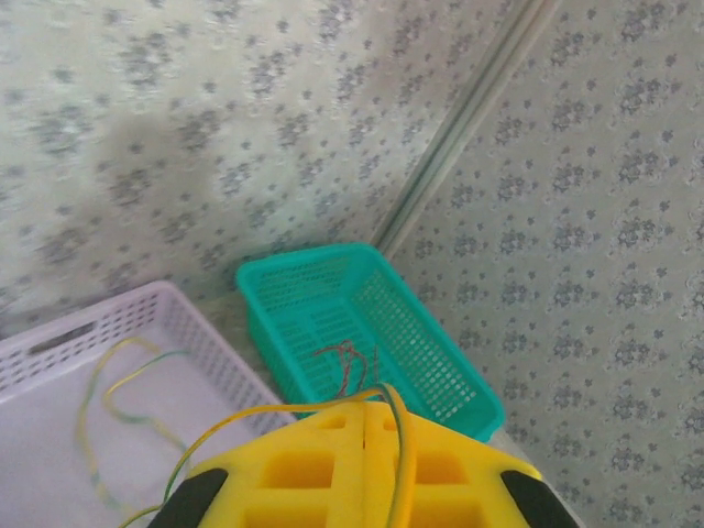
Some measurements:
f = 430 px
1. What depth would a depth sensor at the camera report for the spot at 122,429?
The image puts the spot at 122,429 at a depth of 18.6 in.
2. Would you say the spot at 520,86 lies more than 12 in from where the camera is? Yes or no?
Yes.
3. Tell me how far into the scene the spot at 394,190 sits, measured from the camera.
The spot at 394,190 sits 30.2 in from the camera.
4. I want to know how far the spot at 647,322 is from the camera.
In camera coordinates, the spot at 647,322 has a depth of 23.1 in.
